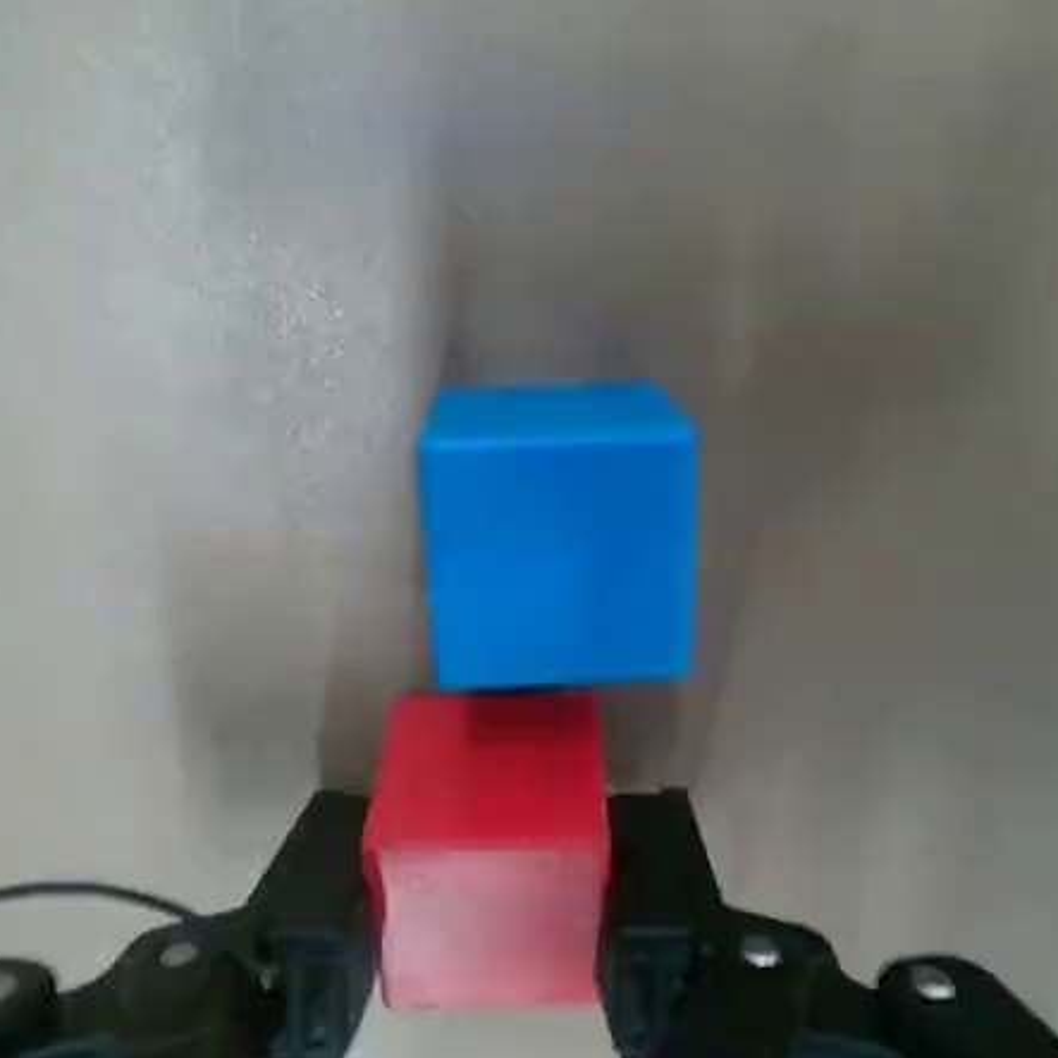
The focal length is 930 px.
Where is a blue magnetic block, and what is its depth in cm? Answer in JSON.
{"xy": [557, 488], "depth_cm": 11.6}
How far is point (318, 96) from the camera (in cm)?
13.2
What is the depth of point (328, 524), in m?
0.152
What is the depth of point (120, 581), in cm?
15.4
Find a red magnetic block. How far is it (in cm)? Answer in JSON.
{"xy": [488, 810], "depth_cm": 12.6}
